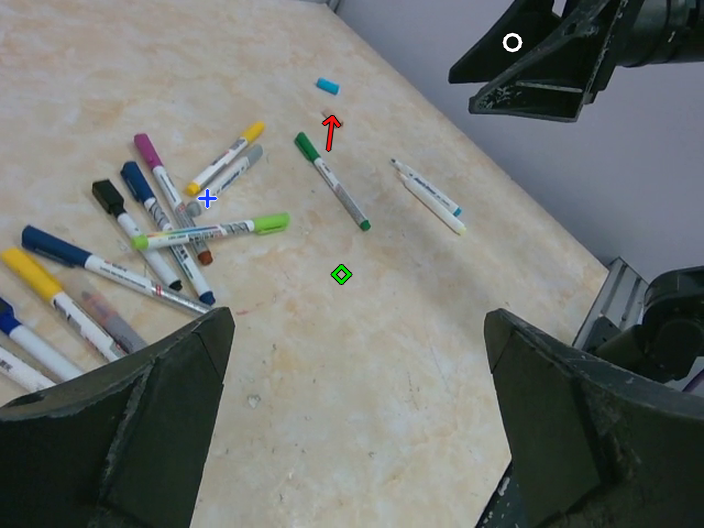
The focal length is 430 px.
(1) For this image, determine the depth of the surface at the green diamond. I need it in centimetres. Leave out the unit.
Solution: 39.2
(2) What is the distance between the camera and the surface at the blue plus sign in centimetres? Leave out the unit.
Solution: 36.1
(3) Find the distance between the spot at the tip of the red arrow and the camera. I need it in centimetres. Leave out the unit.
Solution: 55.5
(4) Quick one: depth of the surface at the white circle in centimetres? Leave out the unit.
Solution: 34.7
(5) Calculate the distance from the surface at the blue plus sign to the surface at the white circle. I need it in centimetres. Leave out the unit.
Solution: 28.3
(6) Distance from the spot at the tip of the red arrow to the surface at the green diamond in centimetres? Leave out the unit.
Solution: 25.8
